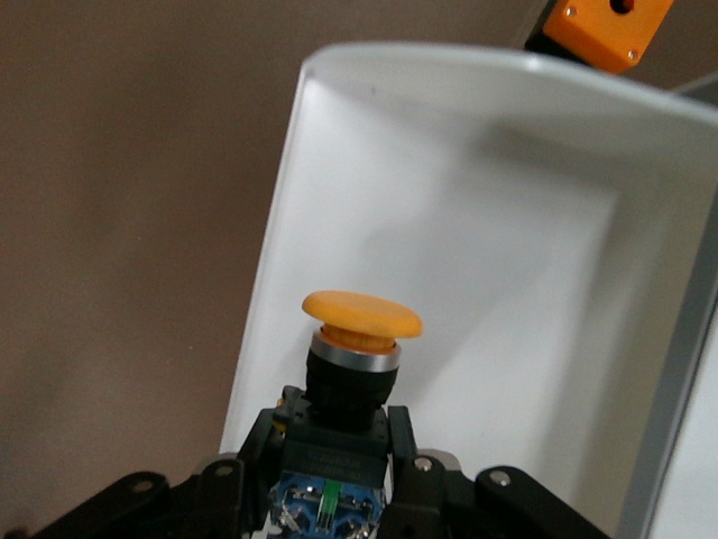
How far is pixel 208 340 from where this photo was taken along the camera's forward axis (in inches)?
15.88

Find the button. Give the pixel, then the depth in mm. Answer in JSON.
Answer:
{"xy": [349, 371], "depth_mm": 134}

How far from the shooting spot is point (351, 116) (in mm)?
184

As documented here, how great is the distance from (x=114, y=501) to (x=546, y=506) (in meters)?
0.10

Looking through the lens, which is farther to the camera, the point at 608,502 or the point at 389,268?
the point at 608,502

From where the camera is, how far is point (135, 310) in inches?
15.47

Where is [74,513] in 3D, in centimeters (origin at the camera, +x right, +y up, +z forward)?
(-6.5, -5.5, 9.8)

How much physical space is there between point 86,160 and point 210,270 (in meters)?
0.14

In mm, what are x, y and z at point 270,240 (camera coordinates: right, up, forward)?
(-39, 13, 185)

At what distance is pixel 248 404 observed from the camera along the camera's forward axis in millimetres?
193

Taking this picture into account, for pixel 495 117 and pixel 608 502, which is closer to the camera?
pixel 495 117

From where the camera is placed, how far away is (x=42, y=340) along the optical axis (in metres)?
0.39

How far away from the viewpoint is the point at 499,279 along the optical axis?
0.20 meters

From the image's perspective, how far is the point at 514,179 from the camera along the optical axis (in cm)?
19.7

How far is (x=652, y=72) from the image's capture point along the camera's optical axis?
0.42 m

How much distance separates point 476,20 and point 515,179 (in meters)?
0.28

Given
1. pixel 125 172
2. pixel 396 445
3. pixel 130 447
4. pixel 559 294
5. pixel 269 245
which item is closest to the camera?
pixel 396 445

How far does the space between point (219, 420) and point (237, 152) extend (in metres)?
0.25
